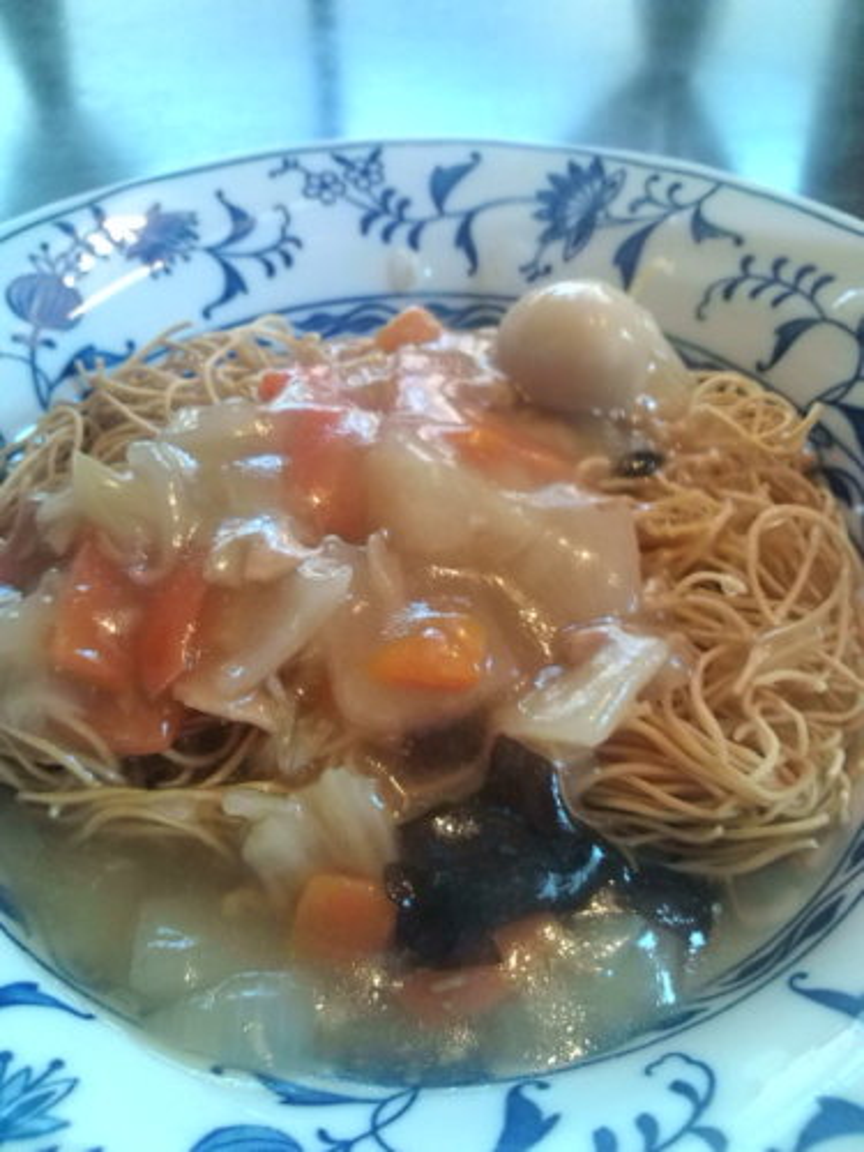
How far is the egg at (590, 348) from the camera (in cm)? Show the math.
Endpoints: (494, 358), (680, 359)
Physical size ~ 3.6 cm
Size in the image = sqrt((680 - 494)**2 + (359 - 358)**2) = 186 px
Focal length ~ 1060 px
Distance = focal length * physical size / size in the image = 1060 * 3.6 / 186 = 20.5 cm
